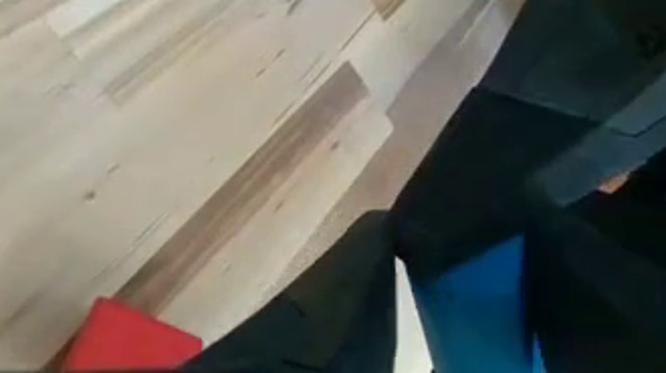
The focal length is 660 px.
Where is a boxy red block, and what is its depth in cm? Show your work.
Location: (128, 341)
Edge pixels: (77, 335), (192, 335)
Apparent span = 192 - 77 = 115 px
Real span ≈ 3.4 cm
Distance from the camera = focal length × real span / apparent span = 660 × 3.4 / 115 = 19.5 cm
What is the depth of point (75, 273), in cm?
21.1
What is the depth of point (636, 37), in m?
0.113
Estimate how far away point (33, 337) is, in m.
0.198
